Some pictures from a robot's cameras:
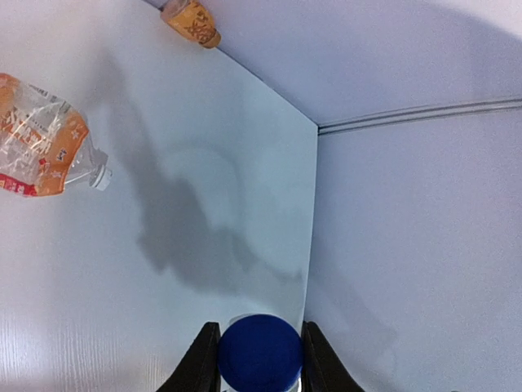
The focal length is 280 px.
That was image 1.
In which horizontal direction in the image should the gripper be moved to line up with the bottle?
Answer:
left
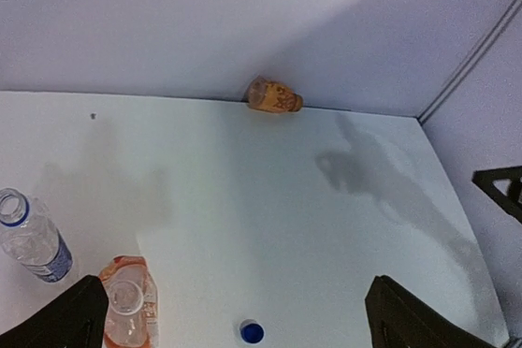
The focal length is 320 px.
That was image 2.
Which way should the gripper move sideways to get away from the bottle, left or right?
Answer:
right
